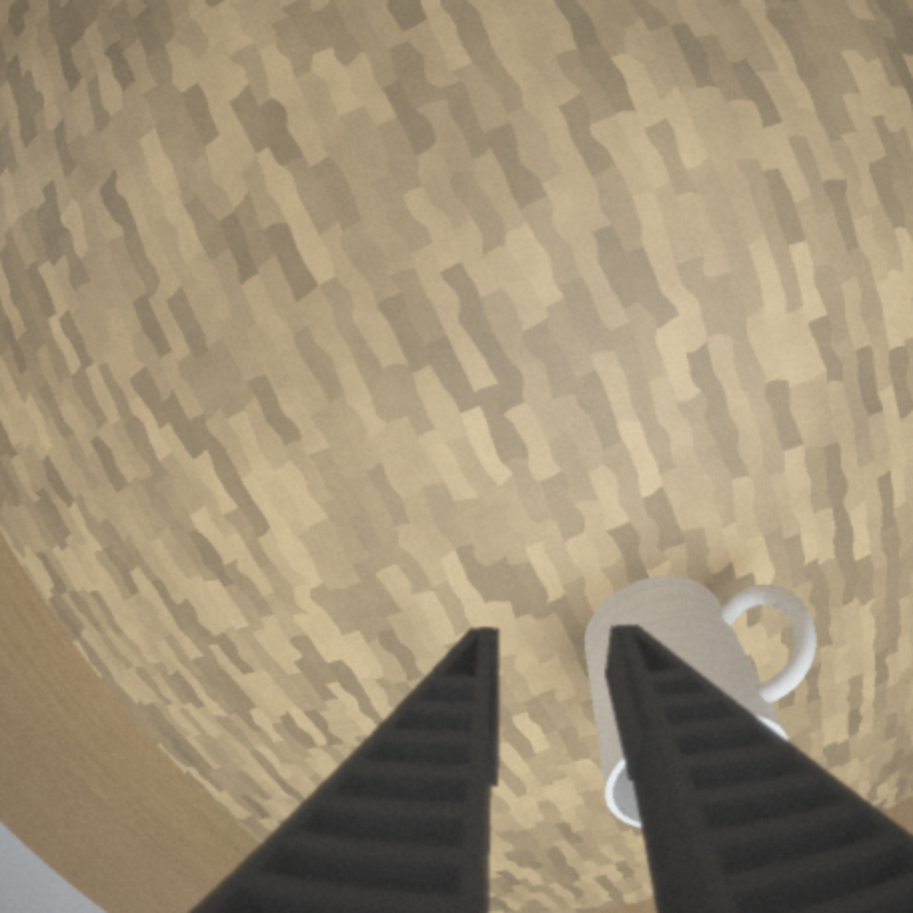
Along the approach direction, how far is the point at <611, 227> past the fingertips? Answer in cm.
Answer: ~15.4 cm.
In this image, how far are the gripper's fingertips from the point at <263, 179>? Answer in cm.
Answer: ~23.6 cm.
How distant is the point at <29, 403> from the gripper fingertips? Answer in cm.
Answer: ~35.0 cm.
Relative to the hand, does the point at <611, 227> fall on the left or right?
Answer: Right.
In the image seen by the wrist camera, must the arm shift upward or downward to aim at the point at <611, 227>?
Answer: Up.
